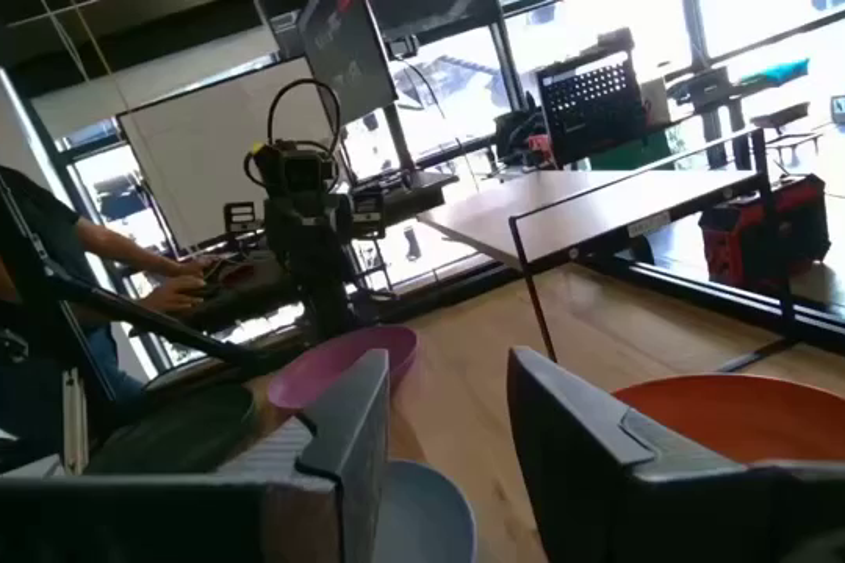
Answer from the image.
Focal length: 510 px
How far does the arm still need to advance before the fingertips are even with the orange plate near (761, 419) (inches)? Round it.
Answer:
Around 7 inches
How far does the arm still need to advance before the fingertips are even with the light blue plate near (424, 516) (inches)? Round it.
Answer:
Around 7 inches
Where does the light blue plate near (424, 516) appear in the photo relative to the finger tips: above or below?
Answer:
Below
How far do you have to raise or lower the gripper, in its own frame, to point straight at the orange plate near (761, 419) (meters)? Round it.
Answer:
Down by 0.14 meters
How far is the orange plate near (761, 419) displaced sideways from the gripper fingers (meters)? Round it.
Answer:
Right by 0.22 meters
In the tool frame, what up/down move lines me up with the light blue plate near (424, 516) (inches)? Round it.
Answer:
Down by 9 inches
